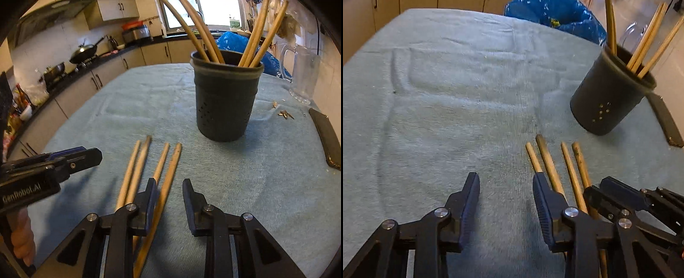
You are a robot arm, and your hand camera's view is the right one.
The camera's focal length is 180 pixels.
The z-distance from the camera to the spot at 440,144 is 0.161 m.
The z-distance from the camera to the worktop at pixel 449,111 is 0.184 m.
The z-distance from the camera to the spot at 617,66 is 0.153 m.
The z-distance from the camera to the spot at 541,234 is 0.140 m.
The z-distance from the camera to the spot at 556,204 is 0.086 m.
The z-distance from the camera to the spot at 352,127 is 0.139 m.
